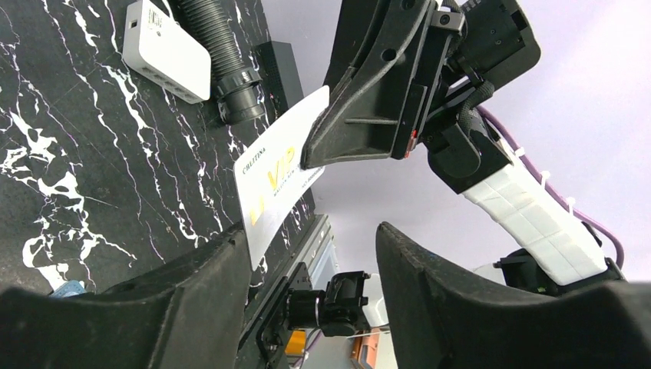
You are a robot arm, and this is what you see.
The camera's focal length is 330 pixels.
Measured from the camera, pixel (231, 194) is 46.4 cm away.
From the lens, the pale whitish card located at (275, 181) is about 15.2 cm away.
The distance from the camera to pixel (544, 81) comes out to 58.5 cm.
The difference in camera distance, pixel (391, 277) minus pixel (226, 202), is -33.8 cm.
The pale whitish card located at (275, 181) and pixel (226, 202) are 31.8 cm apart.
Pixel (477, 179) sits 31.3 cm from the camera.
